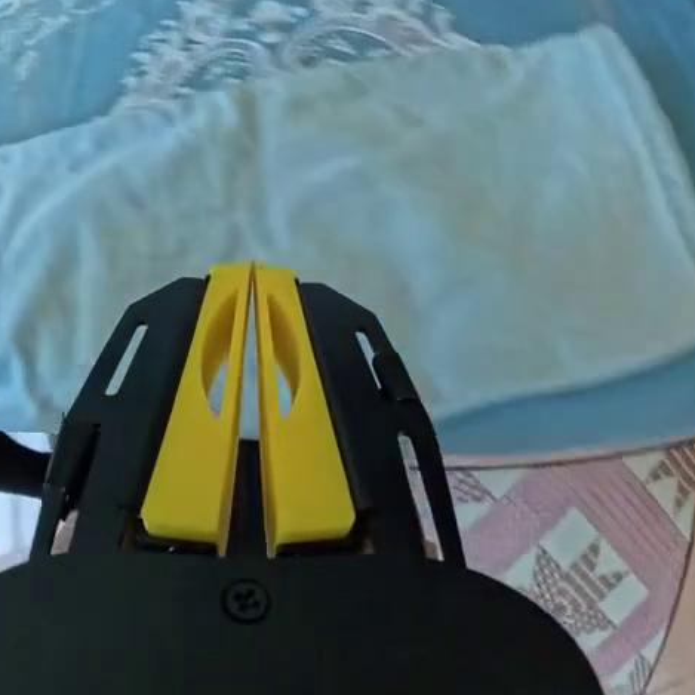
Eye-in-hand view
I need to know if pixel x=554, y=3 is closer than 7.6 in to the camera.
No.

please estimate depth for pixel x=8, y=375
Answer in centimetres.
35.6 cm.

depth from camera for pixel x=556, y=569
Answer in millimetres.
1055 mm.

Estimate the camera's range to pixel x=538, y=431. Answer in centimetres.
36.3 cm.

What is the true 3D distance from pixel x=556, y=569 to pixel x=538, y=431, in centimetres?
99.1 cm.

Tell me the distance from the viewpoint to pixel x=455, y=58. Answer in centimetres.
37.3 cm.

